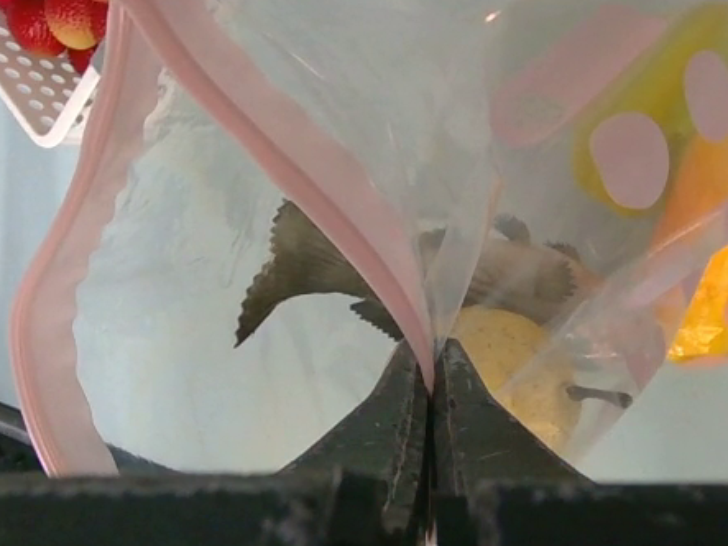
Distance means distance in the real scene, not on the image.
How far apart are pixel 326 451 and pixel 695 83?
296mm

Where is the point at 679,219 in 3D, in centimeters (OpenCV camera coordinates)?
(14.4, -2.4, 30.9)

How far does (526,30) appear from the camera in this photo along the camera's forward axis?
0.363 meters

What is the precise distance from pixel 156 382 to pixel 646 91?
1.263 feet

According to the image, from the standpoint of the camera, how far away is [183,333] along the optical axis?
513mm

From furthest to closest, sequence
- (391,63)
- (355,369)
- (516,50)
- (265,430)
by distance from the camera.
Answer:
(265,430) > (355,369) > (391,63) > (516,50)

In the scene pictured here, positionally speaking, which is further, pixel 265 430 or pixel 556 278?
pixel 265 430

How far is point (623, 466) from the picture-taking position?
1.163 feet

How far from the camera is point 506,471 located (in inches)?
3.11

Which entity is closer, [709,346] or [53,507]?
[53,507]

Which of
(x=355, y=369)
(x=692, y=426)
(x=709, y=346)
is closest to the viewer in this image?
(x=709, y=346)

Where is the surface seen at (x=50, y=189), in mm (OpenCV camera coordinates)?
(-238, -64, 565)

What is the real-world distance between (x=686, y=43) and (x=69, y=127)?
34.2 cm

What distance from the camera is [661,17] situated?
0.328m

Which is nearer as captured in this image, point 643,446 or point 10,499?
point 10,499

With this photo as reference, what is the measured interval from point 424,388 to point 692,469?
11.14 inches

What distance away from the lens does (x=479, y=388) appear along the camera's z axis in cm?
11.0

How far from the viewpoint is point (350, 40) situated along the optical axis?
42.3 centimetres

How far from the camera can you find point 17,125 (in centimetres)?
58.2

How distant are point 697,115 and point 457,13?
5.58 inches

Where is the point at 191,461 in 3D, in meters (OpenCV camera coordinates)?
(-0.121, 0.134, 0.516)

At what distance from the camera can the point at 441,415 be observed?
10.1cm

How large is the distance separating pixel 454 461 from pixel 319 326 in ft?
1.220
